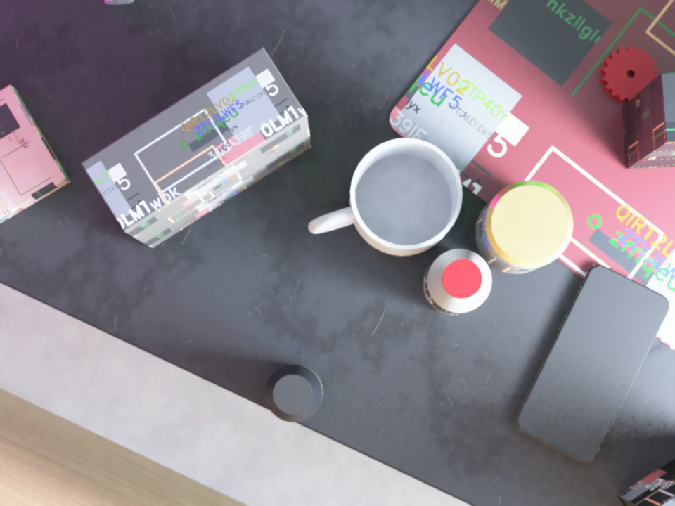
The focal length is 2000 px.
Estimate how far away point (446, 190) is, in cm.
162.6
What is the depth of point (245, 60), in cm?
142.2
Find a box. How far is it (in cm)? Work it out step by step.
Pixel: (201, 150)
Edge pixels: (110, 209), (292, 93)
Size in pixels = √((292 − 110)² + (209 − 93)²) = 216 px
Physical size ≈ 15.3 cm
Distance = focal length × physical size ÷ size in pixels = 2000 × 15.3 ÷ 216 = 141.7 cm
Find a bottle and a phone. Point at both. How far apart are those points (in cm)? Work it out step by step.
Bottle: at (457, 282), depth ≈ 150.9 cm
Phone: at (592, 363), depth ≈ 161.5 cm
Gap across the image ≈ 13.4 cm
Depth gap = 161.5 − 150.9 = 10.6 cm
Distance = √(gap across the image² + depth gap²) = √(13.4² + 10.6²) = 17.1 cm
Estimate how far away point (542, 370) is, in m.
1.61
